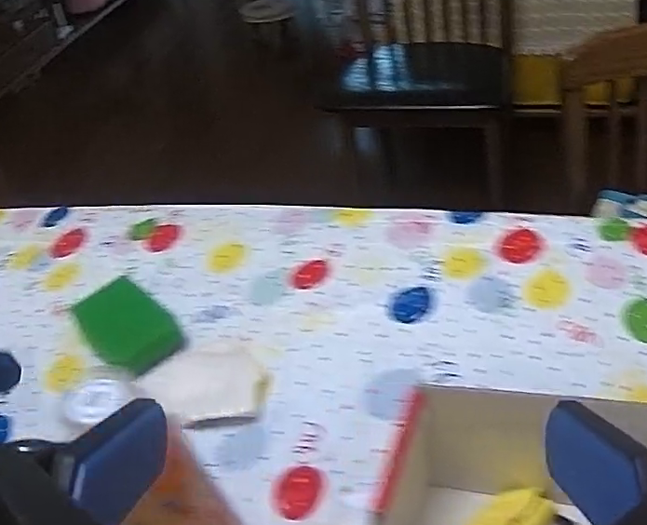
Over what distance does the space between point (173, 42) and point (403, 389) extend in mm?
3323

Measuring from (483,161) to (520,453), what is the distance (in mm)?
1661

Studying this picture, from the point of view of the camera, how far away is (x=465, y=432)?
0.397 metres

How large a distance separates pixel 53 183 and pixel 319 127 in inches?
40.74

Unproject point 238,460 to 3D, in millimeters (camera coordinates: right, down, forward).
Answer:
(-63, 145, 496)

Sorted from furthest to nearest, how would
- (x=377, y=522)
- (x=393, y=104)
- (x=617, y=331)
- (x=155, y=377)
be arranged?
1. (x=393, y=104)
2. (x=155, y=377)
3. (x=617, y=331)
4. (x=377, y=522)

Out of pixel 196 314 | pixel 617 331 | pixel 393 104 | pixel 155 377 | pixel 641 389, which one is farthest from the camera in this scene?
pixel 393 104

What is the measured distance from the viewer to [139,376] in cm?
57.3

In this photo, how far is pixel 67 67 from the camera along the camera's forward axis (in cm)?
352.6

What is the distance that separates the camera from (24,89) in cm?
339.0

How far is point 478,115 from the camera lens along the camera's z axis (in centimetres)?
152.7

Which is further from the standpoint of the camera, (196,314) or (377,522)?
(196,314)

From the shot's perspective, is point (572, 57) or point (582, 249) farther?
point (572, 57)

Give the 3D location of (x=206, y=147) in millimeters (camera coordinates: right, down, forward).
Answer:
(-427, -415, 2481)

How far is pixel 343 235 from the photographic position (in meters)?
0.680

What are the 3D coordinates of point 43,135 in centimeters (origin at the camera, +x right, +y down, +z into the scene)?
(-124.9, -55.7, 288.3)

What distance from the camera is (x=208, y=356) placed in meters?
0.580

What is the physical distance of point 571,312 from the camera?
21.51 inches

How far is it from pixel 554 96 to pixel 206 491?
179.0cm

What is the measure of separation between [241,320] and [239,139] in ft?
6.424

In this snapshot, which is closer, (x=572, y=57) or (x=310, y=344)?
(x=310, y=344)

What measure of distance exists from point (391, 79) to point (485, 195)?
1.352ft

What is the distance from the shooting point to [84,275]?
27.93 inches
